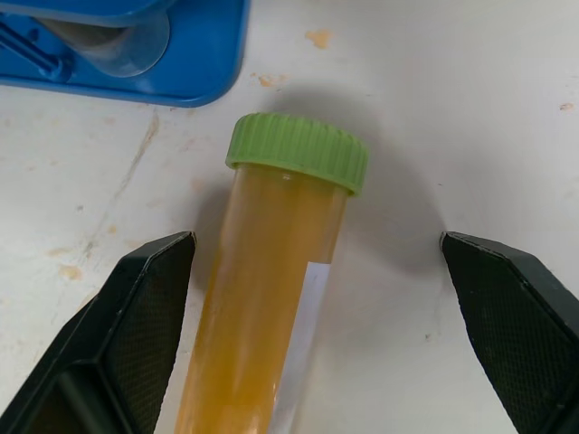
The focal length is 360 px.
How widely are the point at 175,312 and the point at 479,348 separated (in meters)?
0.073

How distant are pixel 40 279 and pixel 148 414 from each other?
0.222ft

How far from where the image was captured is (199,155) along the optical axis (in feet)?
0.355

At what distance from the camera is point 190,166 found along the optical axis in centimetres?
10.8

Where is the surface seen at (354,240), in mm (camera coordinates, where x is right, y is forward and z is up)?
(19, 103, -7)

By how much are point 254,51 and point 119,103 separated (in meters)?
0.045

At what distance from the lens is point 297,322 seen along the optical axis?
86 millimetres

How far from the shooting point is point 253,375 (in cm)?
8.4

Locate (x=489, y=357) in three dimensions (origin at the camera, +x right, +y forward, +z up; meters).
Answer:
(0.045, 0.079, -0.031)

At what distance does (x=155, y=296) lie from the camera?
0.072 meters

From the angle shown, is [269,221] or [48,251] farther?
[48,251]

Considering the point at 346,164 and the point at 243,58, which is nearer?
the point at 346,164

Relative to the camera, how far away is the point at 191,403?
0.293 feet

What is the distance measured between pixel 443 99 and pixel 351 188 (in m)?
0.046

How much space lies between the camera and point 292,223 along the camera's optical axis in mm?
83

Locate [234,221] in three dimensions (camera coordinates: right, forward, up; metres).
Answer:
(-0.013, 0.088, -0.001)

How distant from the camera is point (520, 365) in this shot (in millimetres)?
68

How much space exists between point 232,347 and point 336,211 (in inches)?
1.61

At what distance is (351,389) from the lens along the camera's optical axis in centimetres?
10.1
